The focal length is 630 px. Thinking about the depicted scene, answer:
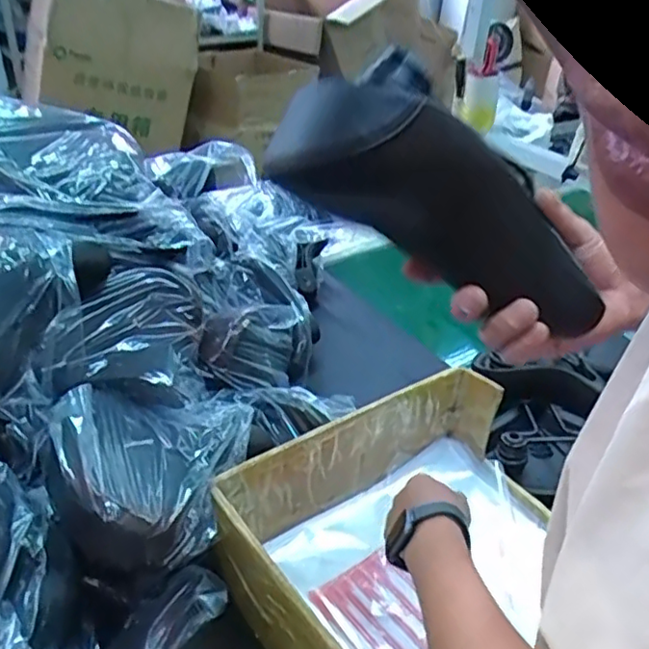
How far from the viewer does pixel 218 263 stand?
110.7 cm

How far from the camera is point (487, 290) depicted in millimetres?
437

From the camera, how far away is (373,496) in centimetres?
85.9

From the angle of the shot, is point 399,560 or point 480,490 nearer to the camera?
point 399,560

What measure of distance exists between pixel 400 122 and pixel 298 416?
567mm

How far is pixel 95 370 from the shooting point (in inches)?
29.85

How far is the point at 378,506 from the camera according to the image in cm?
84.7

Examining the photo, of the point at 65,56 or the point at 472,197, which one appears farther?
the point at 65,56

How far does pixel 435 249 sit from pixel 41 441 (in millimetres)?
569

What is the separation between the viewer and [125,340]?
790 mm

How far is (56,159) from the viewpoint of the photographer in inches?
32.29

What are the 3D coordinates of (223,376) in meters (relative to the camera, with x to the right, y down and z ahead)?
(-0.141, 0.074, 0.882)

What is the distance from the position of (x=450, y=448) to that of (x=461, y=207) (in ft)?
1.91

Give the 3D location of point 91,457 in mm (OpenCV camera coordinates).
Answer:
(-246, 141, 666)

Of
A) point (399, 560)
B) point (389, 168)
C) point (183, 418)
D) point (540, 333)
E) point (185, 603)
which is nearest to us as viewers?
point (389, 168)

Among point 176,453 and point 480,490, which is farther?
point 480,490

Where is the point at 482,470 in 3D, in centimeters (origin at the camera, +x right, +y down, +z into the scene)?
(23.2, 21.4, 92.0)

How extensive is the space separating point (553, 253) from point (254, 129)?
98.75 inches

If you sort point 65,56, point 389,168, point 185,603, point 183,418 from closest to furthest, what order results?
point 389,168
point 185,603
point 183,418
point 65,56

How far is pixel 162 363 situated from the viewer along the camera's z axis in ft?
2.61

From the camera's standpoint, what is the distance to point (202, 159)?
1.08 metres

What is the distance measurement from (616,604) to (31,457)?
0.69 metres

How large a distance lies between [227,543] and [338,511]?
0.21 m
